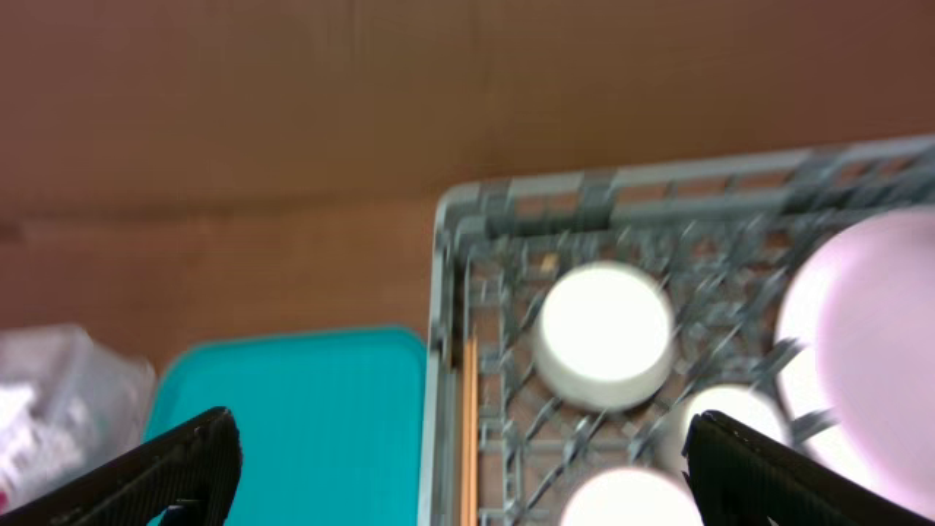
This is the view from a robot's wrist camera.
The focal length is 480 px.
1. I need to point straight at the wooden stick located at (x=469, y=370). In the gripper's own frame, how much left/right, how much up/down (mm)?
right 4, then down 201
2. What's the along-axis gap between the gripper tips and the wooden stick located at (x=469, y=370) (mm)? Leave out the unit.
283
